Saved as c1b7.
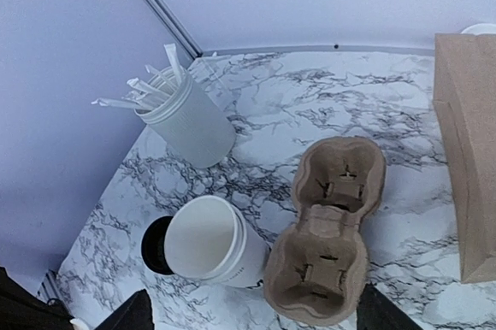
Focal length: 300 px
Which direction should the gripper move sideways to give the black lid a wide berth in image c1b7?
right
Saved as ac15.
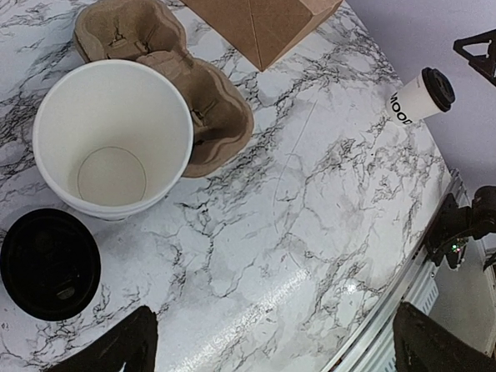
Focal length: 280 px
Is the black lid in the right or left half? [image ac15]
left
